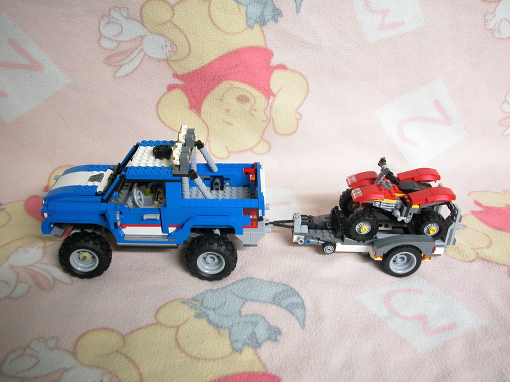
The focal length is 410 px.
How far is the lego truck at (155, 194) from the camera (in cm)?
48.0
